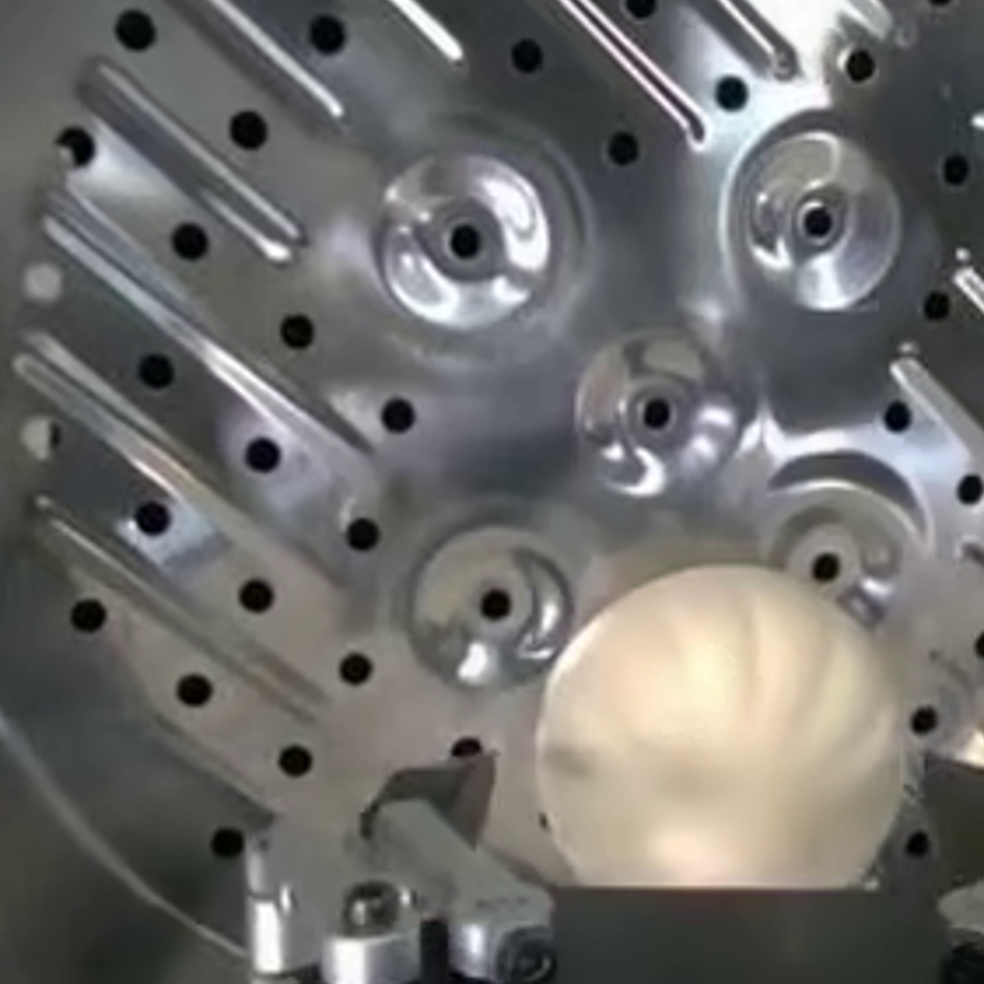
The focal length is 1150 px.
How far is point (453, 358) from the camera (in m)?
0.23
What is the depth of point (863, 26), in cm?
22.8
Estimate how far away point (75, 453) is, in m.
0.21
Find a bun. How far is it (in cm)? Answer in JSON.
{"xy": [712, 733], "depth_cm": 21.5}
